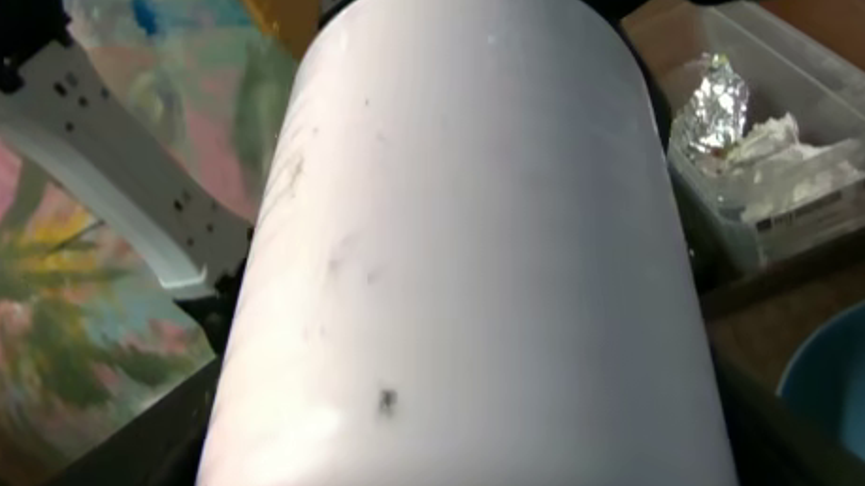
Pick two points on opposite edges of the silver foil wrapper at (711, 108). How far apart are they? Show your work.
True span ≈ 5.4 cm
Endpoints: (684, 105), (746, 112)
Span in the image = √((746 - 684)² + (112 - 105)²) = 62 px
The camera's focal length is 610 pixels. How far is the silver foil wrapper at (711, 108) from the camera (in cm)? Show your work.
Depth = focal length · true span / span in the image = 610 · 5.4 / 62 = 53.1 cm
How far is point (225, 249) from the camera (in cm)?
45.6
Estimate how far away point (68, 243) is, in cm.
118.9
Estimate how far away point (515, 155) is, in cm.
7.6
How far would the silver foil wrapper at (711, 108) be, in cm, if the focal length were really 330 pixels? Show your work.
Depth = focal length · true span / span in the image = 330 · 5.4 / 62 = 28.7 cm
